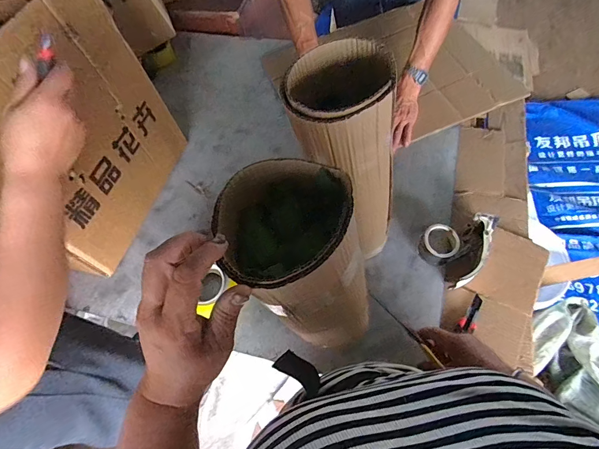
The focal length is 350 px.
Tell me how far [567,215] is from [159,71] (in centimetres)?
166.8

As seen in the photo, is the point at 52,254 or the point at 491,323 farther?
the point at 491,323

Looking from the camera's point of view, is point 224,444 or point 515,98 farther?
point 224,444

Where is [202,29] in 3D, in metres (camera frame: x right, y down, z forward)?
(-0.312, -0.639, 1.174)

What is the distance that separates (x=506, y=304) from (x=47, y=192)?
733 millimetres

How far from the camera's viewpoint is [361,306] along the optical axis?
1.786 ft

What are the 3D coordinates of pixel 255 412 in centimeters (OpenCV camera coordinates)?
(-15.9, 70.5, 132.8)

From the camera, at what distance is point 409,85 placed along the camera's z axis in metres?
0.843

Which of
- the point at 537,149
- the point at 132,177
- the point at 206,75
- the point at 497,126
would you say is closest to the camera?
the point at 132,177

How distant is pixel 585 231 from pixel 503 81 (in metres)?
0.949

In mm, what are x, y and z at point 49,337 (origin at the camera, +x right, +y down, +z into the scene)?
(-297, 136, 444)

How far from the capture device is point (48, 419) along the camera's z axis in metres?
0.645

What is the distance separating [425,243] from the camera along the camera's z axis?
670 millimetres

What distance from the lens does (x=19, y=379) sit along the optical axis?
41.4 centimetres

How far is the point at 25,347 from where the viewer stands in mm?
417

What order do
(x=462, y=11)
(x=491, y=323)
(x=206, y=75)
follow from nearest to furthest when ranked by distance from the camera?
(x=491, y=323), (x=206, y=75), (x=462, y=11)

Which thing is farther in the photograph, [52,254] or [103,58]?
[103,58]

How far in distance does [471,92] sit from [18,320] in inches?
38.26

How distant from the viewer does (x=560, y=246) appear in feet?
3.637

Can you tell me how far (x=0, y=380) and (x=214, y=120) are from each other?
2.423 ft

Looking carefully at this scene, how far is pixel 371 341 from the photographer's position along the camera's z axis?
60.5cm

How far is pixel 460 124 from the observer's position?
849 mm

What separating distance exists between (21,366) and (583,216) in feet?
5.966
